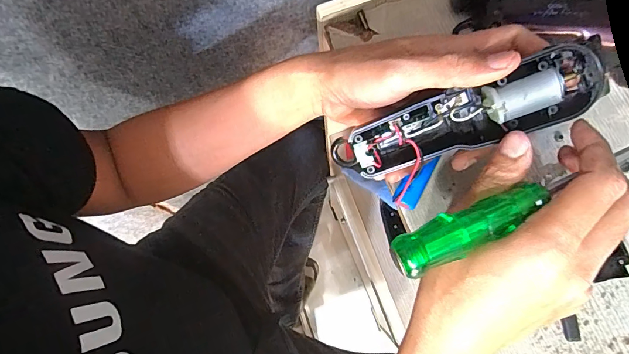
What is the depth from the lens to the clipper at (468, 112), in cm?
24.4
